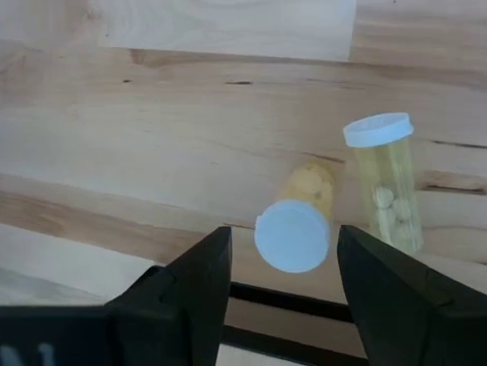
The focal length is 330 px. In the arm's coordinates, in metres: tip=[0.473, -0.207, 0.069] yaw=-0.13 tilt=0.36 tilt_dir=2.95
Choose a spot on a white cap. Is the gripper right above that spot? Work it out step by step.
White cap: at (290, 224)
Where the gripper would land: (291, 229)
Gap right in the image ≈ -0.001 m
Gap up in the image ≈ 0.002 m
Image right, in the arm's axes = (cos(yaw), sin(yaw)) = (cos(-0.13), sin(-0.13)) = (0.992, -0.130)
Image up, in the arm's axes = (-sin(yaw), cos(yaw)) = (0.130, 0.992)
Move = gap right × image right + gap up × image up = -0.001 × (0.992, -0.130) + 0.002 × (0.130, 0.992) = (-0.001, 0.002) m
Goal = tip + move = (0.473, -0.207) + (-0.001, 0.002) = (0.472, -0.205) m
Distance to move = √((-0.001)² + 0.002²) = 0.002 m
Lined up (within 0.02 m)? 0.002 < 0.02, so yes
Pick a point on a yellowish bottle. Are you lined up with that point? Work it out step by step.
Yellowish bottle: at (377, 135)
Where the gripper would land: (291, 229)
Gap right in the image ≈ 0.024 m
Gap up in the image ≈ 0.027 m
Image right, in the arm's axes = (cos(yaw), sin(yaw)) = (cos(-0.13), sin(-0.13)) = (0.992, -0.130)
Image up, in the arm's axes = (-sin(yaw), cos(yaw)) = (0.130, 0.992)
Move = gap right × image right + gap up × image up = 0.024 × (0.992, -0.130) + 0.027 × (0.130, 0.992) = (0.027, 0.024) m
Goal = tip + move = (0.473, -0.207) + (0.027, 0.024) = (0.500, -0.183) m
Distance to move = √(0.027² + 0.024²) = 0.036 m
Lined up (within 0.02 m)? 0.036 ≥ 0.02, so no
